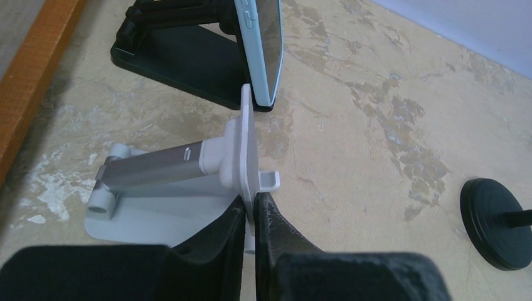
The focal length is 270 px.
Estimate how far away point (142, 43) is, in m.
0.219
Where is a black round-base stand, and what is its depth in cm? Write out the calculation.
Location: (497, 222)
Opposite edges: (496, 181), (496, 267)
Apparent span = 267 - 181 = 86 px
Actual span: about 10.9 cm
Distance from the camera = focal length * actual span / apparent span = 270 * 10.9 / 86 = 34.2 cm
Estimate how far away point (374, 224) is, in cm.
26.3
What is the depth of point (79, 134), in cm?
18.5
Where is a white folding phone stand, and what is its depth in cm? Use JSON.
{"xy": [169, 207], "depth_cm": 17.6}
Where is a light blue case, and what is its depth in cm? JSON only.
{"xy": [259, 73], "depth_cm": 19.1}
